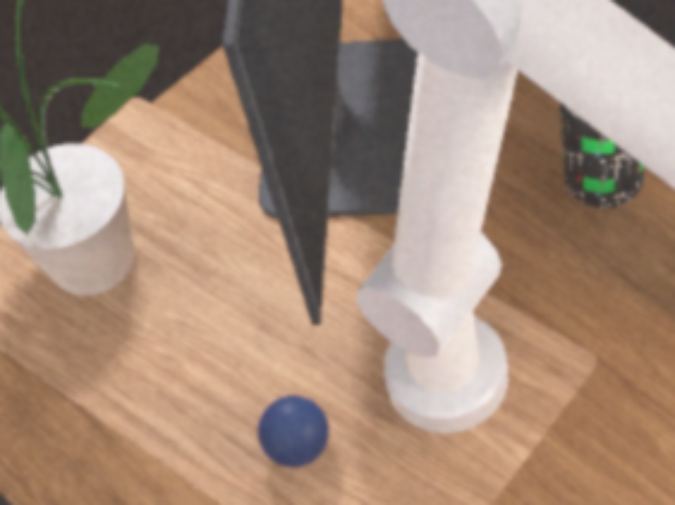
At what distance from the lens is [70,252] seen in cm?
139.6

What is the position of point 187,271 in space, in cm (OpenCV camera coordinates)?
(-14.3, 1.8, 147.8)

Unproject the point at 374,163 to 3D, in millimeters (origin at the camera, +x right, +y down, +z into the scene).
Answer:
(36, -86, 1504)

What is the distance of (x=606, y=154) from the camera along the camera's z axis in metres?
1.370

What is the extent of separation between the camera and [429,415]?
1315mm

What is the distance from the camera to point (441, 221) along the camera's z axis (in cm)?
107.9

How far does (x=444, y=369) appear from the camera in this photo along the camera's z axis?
1.290 metres

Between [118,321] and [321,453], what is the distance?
25.7 centimetres

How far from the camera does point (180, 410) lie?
54.87 inches

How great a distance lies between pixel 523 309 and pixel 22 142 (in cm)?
46.9

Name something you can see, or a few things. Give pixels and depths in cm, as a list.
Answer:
- ball (293,432): 129.8 cm

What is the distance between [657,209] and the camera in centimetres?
143.6

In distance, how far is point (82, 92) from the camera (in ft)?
8.191
